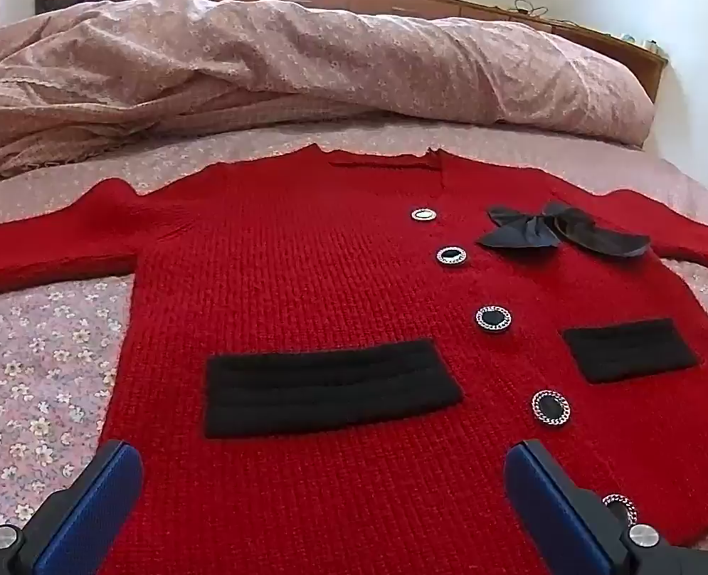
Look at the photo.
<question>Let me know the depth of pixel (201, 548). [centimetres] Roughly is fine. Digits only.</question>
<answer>13</answer>
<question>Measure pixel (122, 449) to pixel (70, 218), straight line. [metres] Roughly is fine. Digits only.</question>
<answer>0.32</answer>
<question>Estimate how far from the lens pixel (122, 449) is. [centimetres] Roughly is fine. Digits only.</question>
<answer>9</answer>
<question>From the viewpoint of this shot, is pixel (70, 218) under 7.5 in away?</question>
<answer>no</answer>
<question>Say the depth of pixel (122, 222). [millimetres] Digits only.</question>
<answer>315</answer>
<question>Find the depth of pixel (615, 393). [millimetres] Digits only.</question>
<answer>217</answer>
